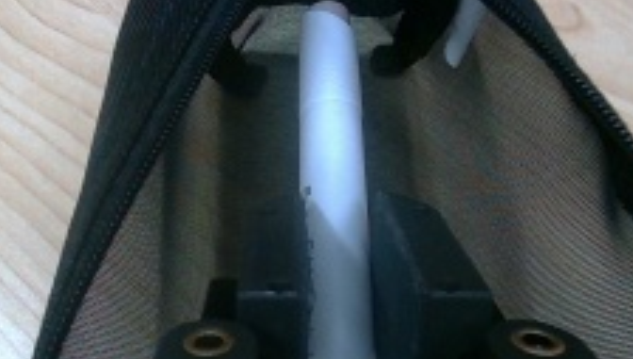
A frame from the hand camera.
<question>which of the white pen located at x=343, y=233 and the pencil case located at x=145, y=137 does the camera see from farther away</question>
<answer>white pen</answer>
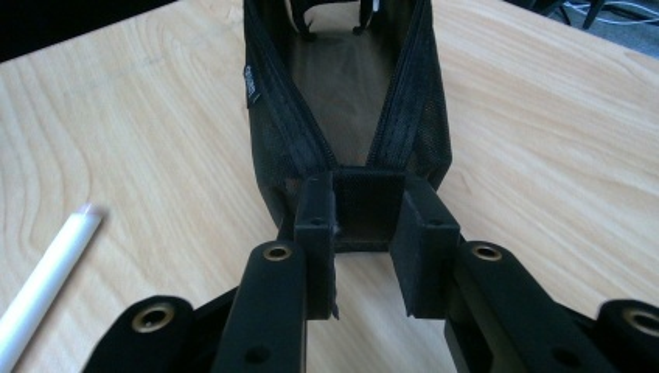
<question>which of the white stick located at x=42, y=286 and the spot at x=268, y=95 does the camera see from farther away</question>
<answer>white stick located at x=42, y=286</answer>
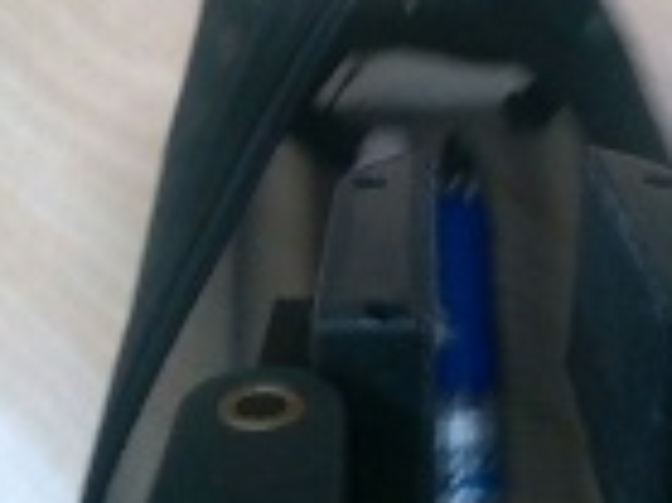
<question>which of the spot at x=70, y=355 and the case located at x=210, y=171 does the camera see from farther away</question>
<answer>spot at x=70, y=355</answer>
